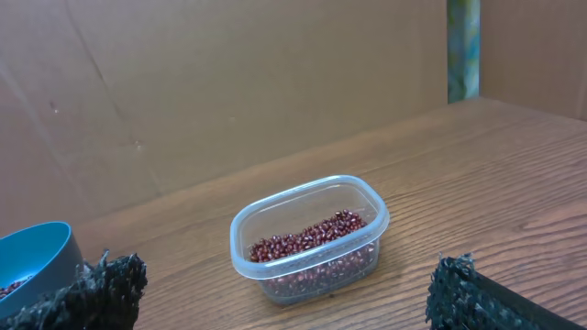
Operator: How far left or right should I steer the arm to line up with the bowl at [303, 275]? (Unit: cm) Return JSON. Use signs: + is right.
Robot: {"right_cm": 1.0}
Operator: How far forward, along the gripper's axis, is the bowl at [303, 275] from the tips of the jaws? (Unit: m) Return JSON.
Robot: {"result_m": 0.135}
